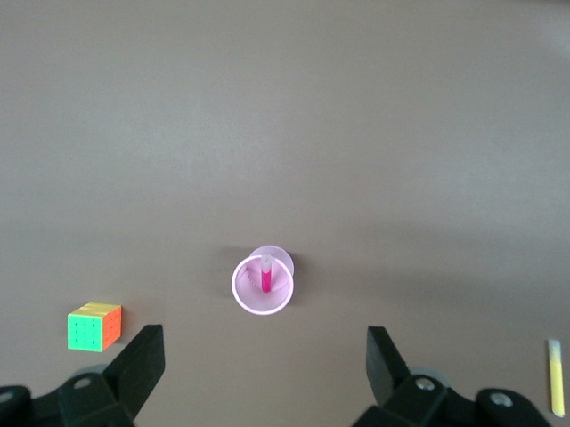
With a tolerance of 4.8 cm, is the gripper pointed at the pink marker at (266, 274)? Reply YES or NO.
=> NO
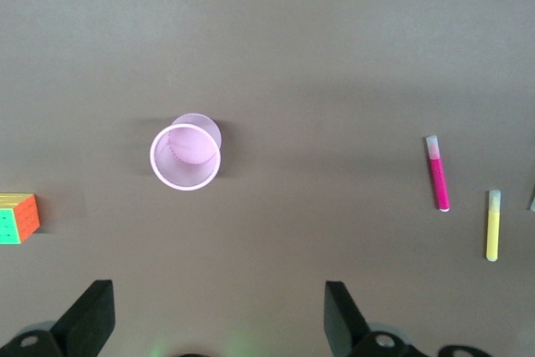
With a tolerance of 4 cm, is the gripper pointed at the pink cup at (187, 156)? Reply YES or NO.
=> NO
